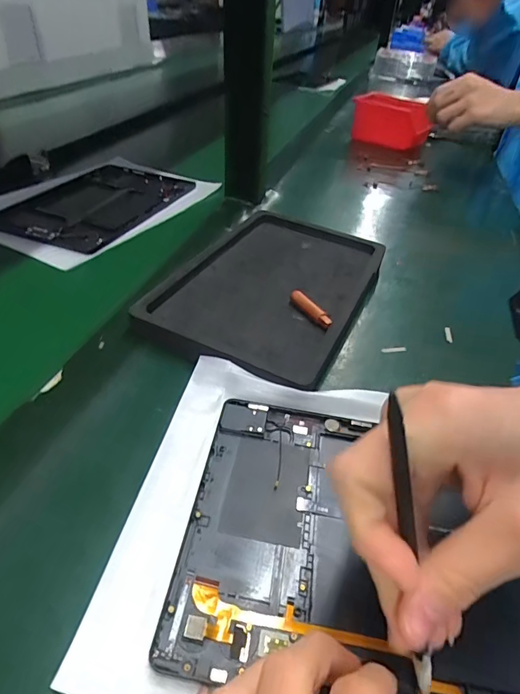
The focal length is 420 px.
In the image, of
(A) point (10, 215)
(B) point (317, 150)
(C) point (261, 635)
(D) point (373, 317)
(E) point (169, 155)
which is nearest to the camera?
(C) point (261, 635)

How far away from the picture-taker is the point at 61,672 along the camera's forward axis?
17.2cm

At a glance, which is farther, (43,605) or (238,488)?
(238,488)

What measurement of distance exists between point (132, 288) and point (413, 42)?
1534 mm

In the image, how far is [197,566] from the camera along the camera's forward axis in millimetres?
215

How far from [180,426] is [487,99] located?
0.640 m

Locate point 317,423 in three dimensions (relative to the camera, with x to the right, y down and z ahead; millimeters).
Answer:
(40, 53, 292)

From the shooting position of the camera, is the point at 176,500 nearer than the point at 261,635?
No

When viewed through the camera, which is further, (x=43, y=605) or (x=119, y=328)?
(x=119, y=328)

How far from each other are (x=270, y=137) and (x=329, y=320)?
1.010m

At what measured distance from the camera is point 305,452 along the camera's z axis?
27.2cm

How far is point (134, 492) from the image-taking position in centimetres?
24.4

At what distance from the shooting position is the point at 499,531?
15.4cm

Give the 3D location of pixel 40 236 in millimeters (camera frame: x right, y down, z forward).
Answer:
(-241, -122, 466)

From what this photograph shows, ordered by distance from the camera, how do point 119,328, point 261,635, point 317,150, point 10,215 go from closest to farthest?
point 261,635, point 119,328, point 10,215, point 317,150

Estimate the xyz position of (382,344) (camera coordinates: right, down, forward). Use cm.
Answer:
(10.6, -0.2, 36.6)

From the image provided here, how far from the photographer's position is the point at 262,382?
11.70 inches

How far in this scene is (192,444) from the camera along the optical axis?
0.885 feet

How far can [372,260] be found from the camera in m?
0.440

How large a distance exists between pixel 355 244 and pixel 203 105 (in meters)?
0.448

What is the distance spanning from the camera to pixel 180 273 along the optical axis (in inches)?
15.66

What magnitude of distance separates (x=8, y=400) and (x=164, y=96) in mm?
1191

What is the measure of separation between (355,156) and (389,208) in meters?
0.216
